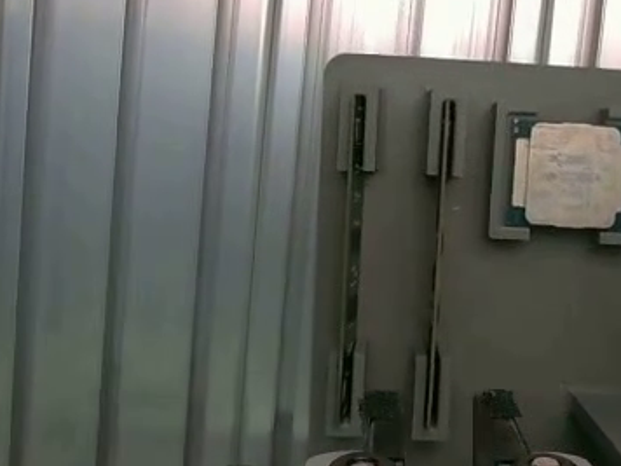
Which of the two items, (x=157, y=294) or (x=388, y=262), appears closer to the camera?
(x=388, y=262)

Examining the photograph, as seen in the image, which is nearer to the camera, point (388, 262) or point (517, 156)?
point (517, 156)

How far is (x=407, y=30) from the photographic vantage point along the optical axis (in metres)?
0.29

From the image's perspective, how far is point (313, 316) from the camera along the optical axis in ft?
1.01

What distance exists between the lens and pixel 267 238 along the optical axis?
1.020 feet

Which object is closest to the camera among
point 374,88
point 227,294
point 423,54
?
point 374,88

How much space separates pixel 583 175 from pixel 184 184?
0.17 m

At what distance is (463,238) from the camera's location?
29.4cm

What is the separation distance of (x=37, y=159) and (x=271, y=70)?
0.361 ft

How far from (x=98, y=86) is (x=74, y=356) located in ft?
0.40

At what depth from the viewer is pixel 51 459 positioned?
13.11 inches

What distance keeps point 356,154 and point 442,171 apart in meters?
0.04

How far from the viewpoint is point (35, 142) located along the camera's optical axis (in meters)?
0.32

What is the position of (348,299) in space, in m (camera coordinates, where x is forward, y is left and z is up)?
(0.297, -0.017, -0.028)

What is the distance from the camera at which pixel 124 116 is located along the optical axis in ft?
1.02

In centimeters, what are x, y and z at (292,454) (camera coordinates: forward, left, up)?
(32.0, 0.7, -10.1)

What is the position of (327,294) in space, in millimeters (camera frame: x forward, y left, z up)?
(305, -8, -27)

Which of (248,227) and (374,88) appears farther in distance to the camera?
(248,227)

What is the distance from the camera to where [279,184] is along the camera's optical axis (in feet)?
1.01

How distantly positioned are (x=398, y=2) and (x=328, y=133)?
65mm

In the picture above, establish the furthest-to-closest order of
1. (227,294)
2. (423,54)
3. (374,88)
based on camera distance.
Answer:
(227,294) → (423,54) → (374,88)

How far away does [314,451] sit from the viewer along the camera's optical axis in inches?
12.43

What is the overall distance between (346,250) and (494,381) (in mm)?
88
